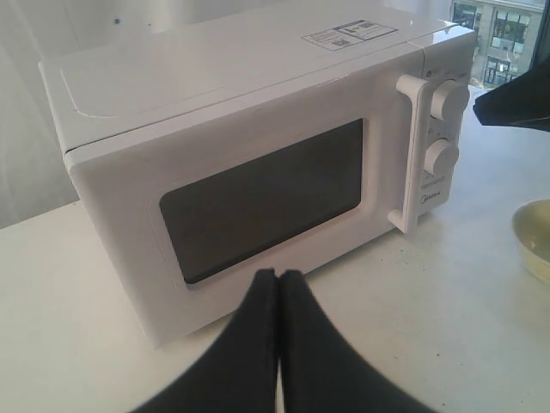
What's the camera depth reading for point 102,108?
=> 386mm
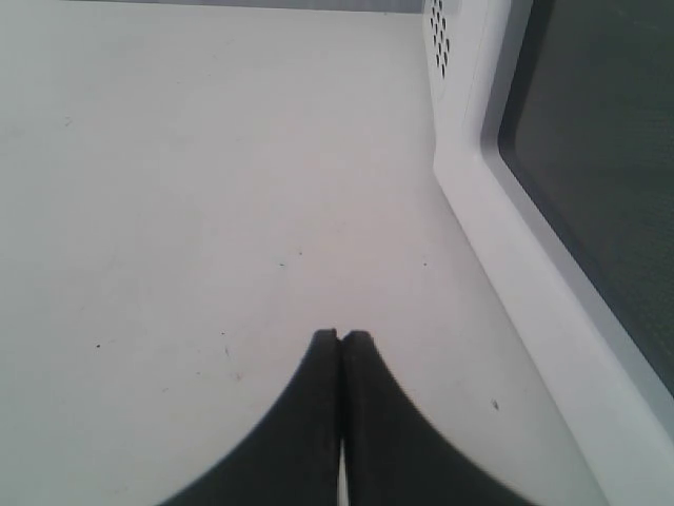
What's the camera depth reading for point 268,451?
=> 71mm
